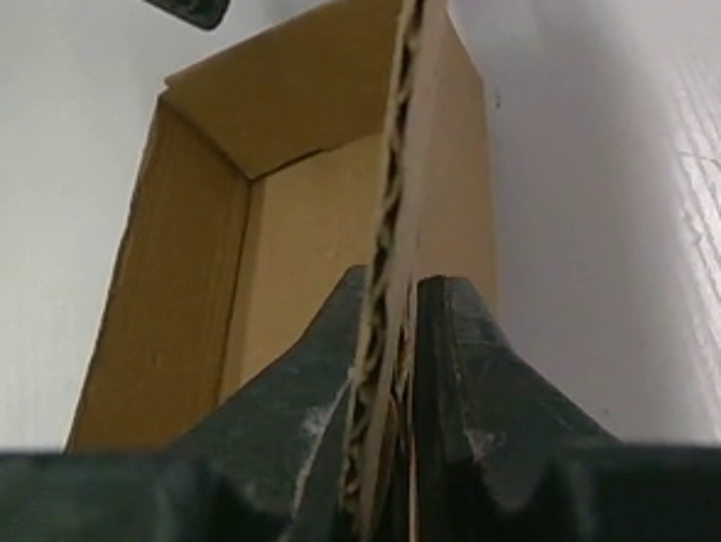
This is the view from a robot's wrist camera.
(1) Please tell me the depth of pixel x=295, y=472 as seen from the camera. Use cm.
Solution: approx. 7.5cm
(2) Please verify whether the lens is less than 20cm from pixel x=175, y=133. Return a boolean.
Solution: false
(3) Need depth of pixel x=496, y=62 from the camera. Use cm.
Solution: approx. 31.9cm
